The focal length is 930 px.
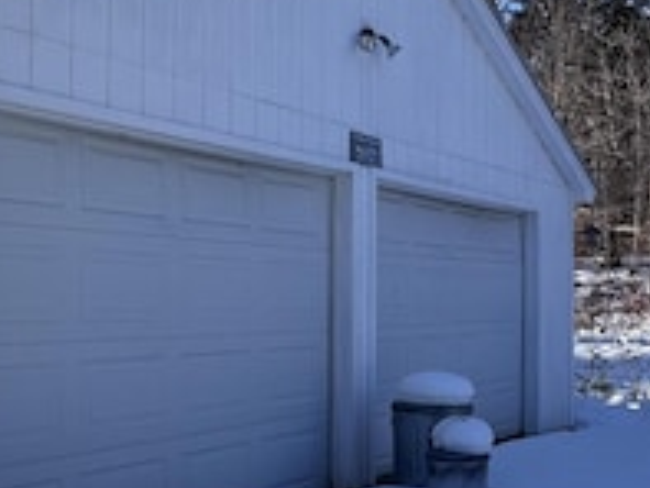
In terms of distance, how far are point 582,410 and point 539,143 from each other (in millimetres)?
3156

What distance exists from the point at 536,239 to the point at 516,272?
0.38m

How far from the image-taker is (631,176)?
20.9m

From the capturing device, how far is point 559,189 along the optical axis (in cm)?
880

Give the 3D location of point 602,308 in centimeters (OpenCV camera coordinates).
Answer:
(633, 146, 2036)

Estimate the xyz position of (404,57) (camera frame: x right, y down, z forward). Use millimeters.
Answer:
(610, -1339, 6758)

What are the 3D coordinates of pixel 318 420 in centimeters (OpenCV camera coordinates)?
(-1, 112, 588)

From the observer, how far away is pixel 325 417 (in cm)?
593

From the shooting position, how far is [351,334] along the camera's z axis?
5940 millimetres

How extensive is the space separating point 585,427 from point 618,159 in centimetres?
1332

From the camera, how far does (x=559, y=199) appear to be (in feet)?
28.8

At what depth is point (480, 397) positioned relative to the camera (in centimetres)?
763

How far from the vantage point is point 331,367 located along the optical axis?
5.98 metres

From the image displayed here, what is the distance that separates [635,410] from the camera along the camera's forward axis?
390 inches

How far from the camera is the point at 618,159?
67.5ft
